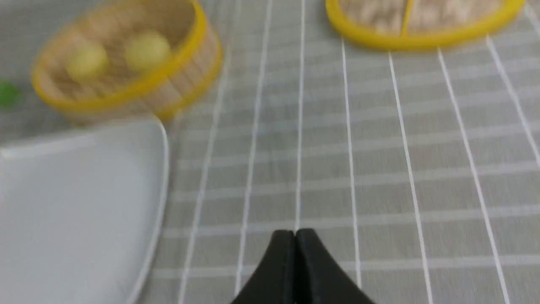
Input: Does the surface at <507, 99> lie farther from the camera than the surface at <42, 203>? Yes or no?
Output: no
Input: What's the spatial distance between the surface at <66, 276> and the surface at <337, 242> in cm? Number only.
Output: 25.2
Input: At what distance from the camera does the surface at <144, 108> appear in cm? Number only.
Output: 42.2
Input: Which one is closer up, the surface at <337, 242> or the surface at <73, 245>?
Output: surface at <337, 242>
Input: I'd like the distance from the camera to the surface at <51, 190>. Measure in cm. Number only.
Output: 42.7
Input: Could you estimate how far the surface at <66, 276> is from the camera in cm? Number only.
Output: 35.7
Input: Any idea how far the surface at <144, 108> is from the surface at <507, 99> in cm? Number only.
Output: 36.3
